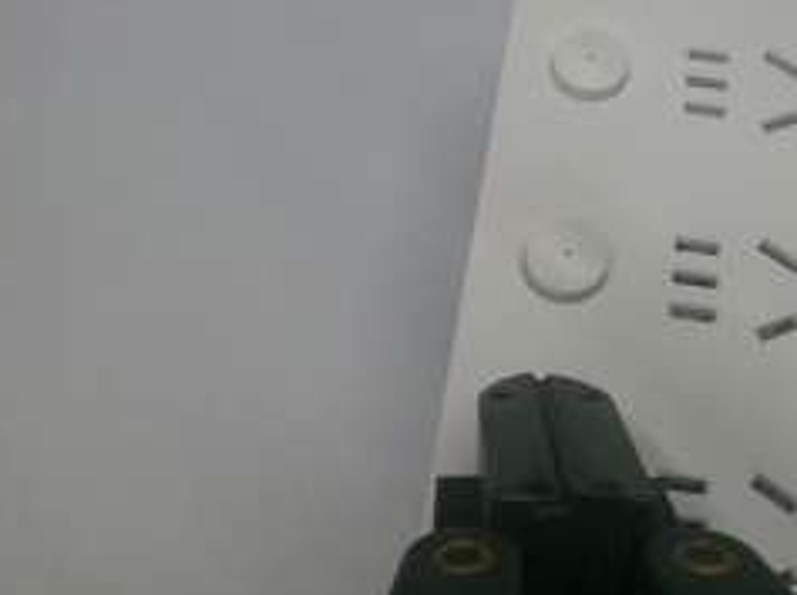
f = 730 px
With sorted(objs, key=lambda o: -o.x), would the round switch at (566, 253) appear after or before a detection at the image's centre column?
Before
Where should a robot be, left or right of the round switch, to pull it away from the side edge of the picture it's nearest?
Left
